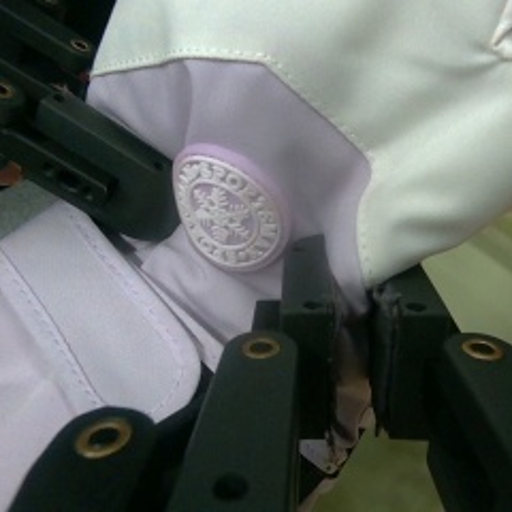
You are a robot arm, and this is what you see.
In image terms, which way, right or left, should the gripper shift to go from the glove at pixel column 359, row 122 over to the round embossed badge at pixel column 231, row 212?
Left.
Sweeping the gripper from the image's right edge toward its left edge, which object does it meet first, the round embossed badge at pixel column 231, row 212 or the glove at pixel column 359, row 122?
The glove.
